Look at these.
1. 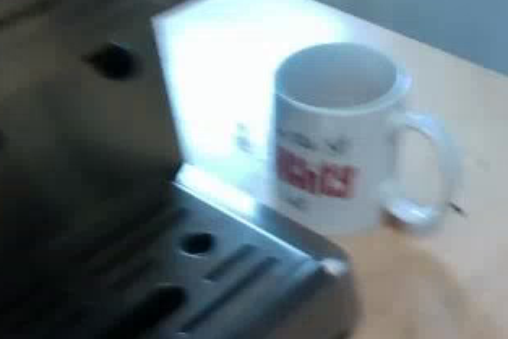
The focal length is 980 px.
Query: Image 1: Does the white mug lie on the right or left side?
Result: right
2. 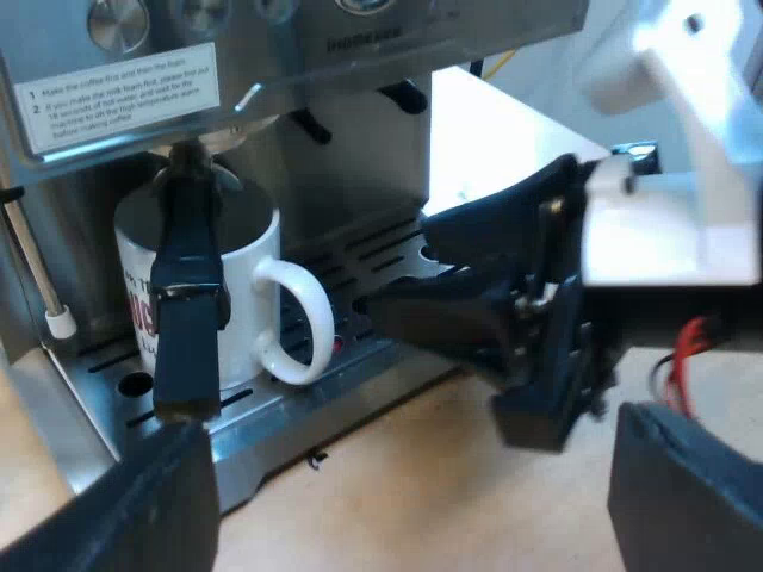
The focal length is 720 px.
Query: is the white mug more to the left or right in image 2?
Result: left
